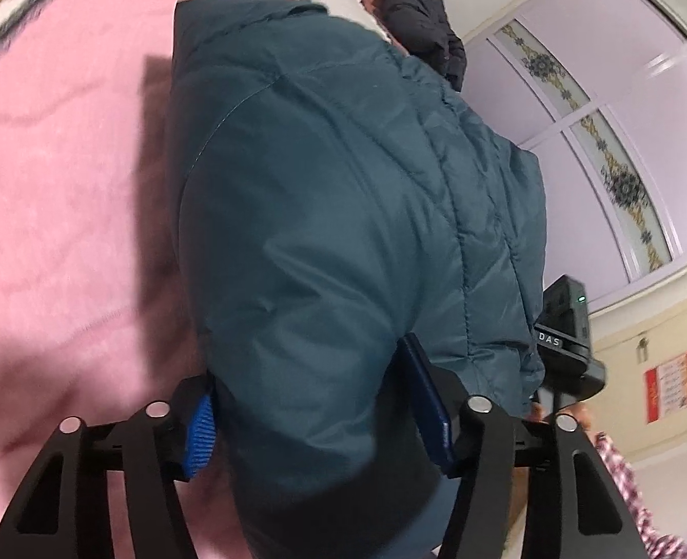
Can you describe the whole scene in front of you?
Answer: A puffy, quilted dark teal garment fills the middle of the view, with my gripper's jaws at its lower part and pink fabric spread out to the left. On the right, another black device marked DAS is by the garment, near a hand and a red-and-white patterned sleeve. Behind are pale panels with floral strips, and a puffy black item shows at the top.
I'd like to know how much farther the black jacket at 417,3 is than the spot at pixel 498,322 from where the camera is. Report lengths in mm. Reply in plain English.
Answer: Roughly 587 mm farther from the camera.
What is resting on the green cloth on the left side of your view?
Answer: The cloth there is pink, not green.
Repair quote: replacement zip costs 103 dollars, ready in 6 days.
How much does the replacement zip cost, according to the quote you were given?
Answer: The replacement zip costs 103 dollars.
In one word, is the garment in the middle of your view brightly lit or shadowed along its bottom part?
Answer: Shadowed
